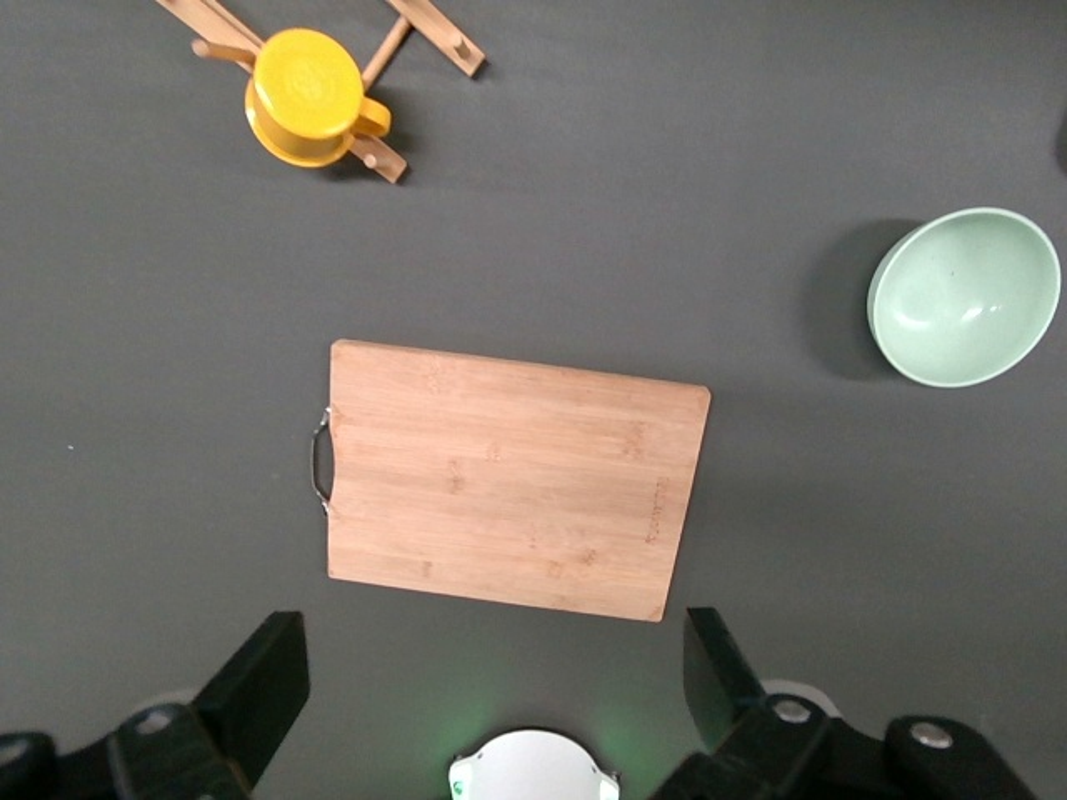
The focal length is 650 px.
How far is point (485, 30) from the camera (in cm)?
49.0
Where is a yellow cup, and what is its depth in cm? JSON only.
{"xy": [307, 95], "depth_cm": 41.2}
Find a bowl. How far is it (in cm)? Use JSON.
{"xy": [967, 297], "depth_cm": 51.9}
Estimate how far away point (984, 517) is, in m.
0.59
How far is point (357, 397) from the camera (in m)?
0.57
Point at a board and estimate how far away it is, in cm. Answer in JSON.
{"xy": [507, 480], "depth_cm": 58.8}
